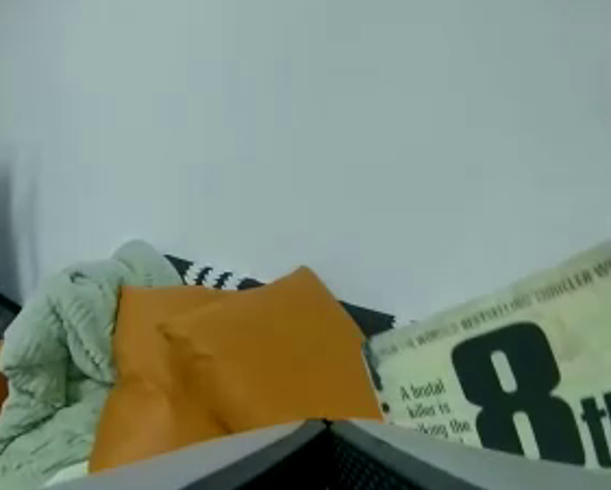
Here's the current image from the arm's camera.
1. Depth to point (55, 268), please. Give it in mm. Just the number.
1258
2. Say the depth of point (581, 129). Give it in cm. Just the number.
57.3
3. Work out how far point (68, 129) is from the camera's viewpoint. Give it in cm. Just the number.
108.5
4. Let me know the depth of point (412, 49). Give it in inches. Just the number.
26.5
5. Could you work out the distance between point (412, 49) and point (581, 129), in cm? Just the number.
42.7
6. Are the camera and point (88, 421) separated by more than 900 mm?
nope
